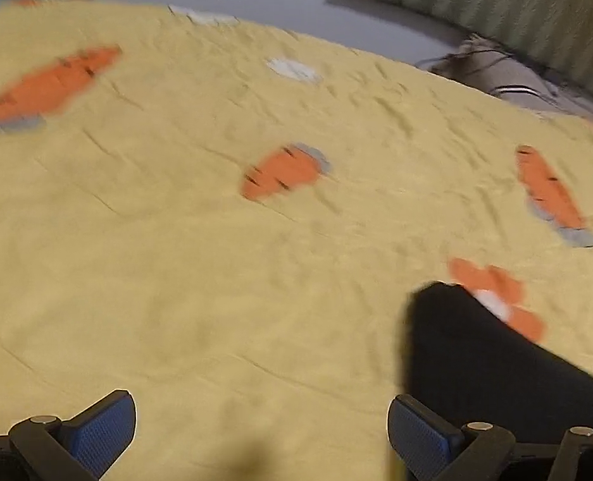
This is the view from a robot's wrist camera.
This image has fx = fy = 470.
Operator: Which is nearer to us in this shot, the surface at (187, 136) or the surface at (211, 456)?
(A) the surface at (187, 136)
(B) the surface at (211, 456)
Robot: B
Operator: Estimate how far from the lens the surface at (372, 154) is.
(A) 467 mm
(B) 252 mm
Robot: A
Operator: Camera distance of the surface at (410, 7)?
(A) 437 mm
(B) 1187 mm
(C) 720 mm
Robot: B
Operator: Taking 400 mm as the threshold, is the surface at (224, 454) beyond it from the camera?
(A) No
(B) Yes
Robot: A
